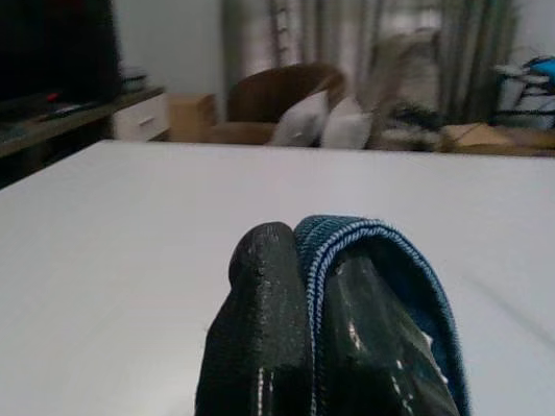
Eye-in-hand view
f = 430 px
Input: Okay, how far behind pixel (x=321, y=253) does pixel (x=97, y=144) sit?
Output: ~0.806 m
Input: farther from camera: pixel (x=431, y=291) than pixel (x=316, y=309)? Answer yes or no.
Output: yes
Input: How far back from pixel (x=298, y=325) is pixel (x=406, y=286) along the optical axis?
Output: ~0.032 m
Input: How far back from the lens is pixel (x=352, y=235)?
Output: ~0.082 m
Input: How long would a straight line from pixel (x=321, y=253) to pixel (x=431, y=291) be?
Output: ~0.032 m
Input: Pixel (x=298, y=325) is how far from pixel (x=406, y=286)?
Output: ~0.040 m
